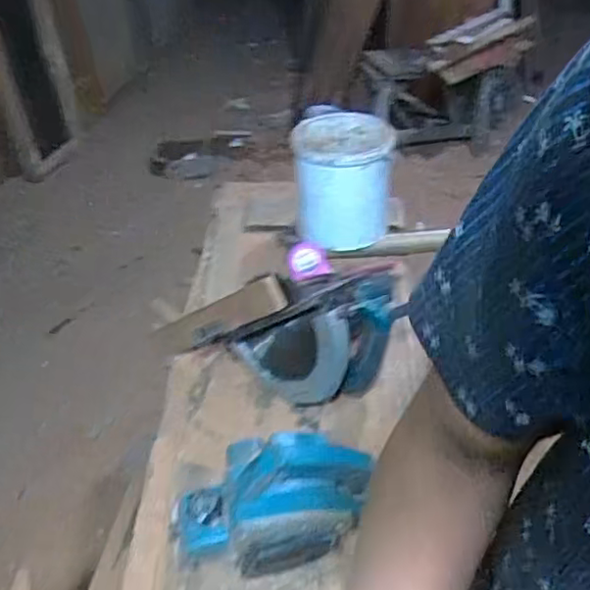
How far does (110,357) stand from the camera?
2369 millimetres

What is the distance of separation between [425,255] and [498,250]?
0.856m

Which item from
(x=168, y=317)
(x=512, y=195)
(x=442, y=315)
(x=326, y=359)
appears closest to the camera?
(x=512, y=195)

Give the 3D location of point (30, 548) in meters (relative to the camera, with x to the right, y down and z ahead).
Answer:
(-0.809, 0.776, 1.877)

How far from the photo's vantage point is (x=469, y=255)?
0.323 m

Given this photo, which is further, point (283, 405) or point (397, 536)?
point (283, 405)

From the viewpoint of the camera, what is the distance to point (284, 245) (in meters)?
1.201

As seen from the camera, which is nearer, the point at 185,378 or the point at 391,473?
the point at 391,473

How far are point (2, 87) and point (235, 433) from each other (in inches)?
89.30

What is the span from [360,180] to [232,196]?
0.335 meters

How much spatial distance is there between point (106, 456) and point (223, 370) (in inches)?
45.70

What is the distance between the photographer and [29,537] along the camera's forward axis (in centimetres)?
188.1

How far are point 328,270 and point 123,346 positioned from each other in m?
1.496

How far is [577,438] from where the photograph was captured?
260 mm

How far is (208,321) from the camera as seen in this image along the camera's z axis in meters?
0.907

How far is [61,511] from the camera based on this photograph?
193.0 cm

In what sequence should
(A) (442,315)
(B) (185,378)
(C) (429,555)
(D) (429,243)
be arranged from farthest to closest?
(D) (429,243) > (B) (185,378) > (C) (429,555) > (A) (442,315)

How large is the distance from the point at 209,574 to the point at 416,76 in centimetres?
247.2

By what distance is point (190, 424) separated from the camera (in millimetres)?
917

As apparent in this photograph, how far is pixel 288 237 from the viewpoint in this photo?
1204 mm

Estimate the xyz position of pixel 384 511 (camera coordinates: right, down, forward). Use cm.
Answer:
(5.8, 13.9, 39.4)

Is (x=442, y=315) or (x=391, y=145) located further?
(x=391, y=145)

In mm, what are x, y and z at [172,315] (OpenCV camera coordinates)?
(-441, 72, 2195)
